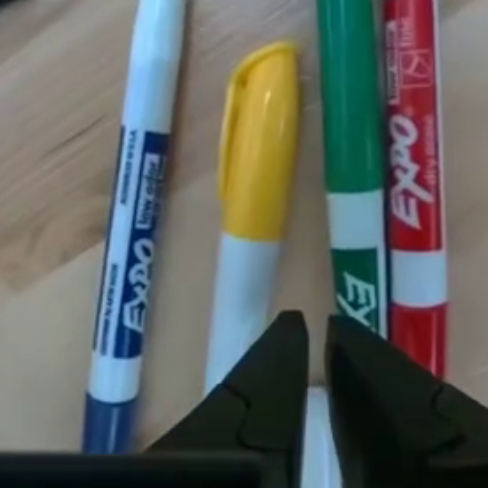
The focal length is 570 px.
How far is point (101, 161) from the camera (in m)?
0.124
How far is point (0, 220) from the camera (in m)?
0.129
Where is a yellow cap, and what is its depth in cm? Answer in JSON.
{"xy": [264, 101], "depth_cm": 11.0}
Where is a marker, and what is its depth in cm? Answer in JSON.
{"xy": [161, 13], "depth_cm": 10.9}
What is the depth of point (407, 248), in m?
0.113
